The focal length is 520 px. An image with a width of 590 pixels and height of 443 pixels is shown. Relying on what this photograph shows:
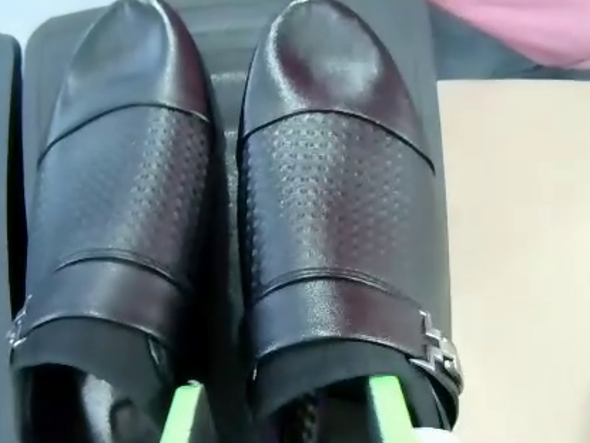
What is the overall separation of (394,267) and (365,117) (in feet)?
0.201

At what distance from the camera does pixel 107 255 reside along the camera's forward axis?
168mm

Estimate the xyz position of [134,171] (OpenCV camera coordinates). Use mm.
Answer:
(-59, -19, 187)

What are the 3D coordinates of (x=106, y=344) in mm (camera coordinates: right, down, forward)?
(-58, 37, 148)

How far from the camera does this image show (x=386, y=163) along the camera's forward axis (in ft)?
0.613

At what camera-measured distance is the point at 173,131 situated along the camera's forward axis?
0.197 metres

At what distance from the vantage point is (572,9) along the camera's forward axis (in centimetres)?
33.7

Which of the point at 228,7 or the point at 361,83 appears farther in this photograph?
the point at 228,7

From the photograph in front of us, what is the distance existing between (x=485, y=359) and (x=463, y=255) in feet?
0.230

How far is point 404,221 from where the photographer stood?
0.178m

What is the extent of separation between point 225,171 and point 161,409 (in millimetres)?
114

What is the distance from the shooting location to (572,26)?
13.81 inches

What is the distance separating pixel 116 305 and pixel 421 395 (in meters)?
0.097

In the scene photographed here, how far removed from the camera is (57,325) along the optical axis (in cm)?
15.0

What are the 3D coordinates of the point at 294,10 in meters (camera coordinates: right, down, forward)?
(0.000, -0.098, 0.227)

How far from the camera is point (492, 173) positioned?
1.132 feet

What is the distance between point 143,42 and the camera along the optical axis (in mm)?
216

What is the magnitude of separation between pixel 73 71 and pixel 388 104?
0.479ft

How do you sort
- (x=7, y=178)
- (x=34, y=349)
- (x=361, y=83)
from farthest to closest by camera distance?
(x=7, y=178) > (x=361, y=83) > (x=34, y=349)

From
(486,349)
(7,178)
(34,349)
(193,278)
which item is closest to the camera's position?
(34,349)

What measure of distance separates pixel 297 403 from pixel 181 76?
5.53 inches

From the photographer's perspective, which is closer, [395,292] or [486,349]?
[395,292]

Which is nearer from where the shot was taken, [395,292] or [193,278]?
[395,292]
